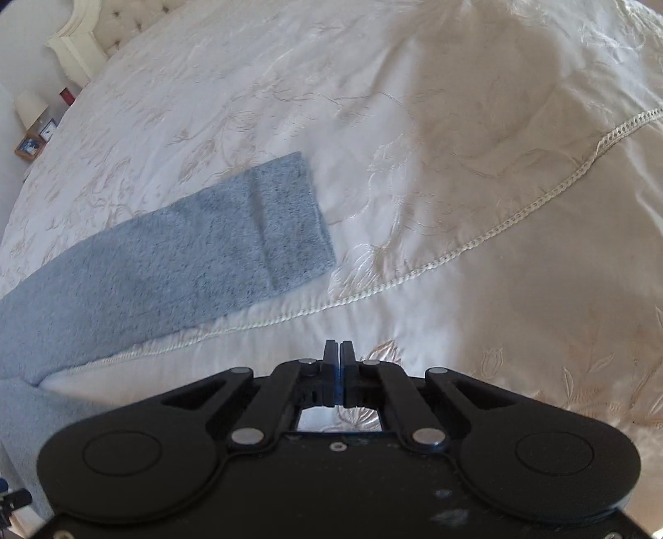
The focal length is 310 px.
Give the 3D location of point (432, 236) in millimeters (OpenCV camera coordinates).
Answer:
(62, -24, 201)

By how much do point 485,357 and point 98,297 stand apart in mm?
360

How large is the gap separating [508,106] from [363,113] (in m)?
0.138

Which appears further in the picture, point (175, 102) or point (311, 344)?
point (175, 102)

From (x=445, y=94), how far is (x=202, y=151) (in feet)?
0.876

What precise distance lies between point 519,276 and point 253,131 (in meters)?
0.291

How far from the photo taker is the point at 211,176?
289 millimetres

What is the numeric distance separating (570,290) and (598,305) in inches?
0.75

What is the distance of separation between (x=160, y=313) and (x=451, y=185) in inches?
10.11

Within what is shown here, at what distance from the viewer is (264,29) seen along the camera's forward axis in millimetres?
510

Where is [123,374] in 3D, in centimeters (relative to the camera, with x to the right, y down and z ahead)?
(-19.2, 9.0, 21.4)

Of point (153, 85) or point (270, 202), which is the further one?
point (153, 85)

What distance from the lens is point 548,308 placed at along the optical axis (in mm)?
140

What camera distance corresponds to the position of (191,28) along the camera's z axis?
75.7 cm

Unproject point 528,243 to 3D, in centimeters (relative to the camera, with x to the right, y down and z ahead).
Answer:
(11.2, -1.8, 16.0)

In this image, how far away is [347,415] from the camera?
0.167 m

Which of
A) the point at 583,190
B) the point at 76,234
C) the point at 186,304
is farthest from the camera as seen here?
the point at 76,234

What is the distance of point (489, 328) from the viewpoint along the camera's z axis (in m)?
0.162

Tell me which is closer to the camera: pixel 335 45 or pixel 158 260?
pixel 158 260

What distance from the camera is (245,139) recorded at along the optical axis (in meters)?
0.301

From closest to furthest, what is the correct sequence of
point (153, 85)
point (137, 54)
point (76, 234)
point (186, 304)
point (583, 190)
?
point (583, 190), point (186, 304), point (76, 234), point (153, 85), point (137, 54)

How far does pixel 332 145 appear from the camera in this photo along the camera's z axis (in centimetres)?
26.4

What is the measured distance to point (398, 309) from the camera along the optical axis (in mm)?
188
